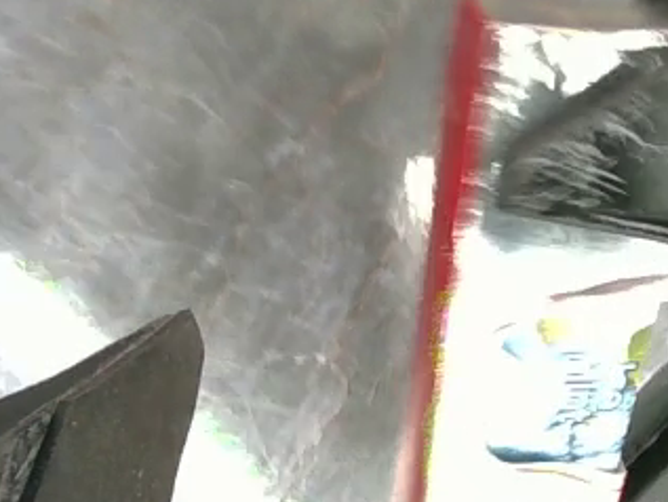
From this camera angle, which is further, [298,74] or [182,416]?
[298,74]

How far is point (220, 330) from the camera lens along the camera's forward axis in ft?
0.94

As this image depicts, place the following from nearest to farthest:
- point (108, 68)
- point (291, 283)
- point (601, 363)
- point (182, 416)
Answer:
point (182, 416)
point (601, 363)
point (108, 68)
point (291, 283)

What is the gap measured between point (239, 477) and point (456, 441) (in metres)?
0.14

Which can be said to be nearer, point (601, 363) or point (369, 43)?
point (601, 363)

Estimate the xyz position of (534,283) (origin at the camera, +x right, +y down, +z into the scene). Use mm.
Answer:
(41, 7, 164)

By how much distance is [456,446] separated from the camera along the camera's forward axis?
0.18 metres

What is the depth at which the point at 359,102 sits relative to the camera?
28.3cm

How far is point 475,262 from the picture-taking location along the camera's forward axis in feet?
0.53

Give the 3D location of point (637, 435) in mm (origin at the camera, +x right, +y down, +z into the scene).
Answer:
(126, 77, 331)

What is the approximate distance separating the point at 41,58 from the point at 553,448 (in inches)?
7.51

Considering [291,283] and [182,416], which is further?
[291,283]

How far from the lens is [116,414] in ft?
0.39

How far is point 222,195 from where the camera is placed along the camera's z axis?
28.0 centimetres

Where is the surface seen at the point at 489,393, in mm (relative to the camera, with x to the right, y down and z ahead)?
(34, 31, 176)

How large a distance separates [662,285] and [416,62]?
14.5 centimetres

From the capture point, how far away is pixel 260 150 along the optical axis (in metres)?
0.28

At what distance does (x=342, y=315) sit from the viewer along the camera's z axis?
0.967 ft

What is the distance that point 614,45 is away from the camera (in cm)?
14.1

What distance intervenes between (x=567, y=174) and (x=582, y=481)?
0.264 feet

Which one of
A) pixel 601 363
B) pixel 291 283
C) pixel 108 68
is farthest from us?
pixel 291 283

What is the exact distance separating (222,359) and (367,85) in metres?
0.11

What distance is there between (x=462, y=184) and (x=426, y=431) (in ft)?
0.20
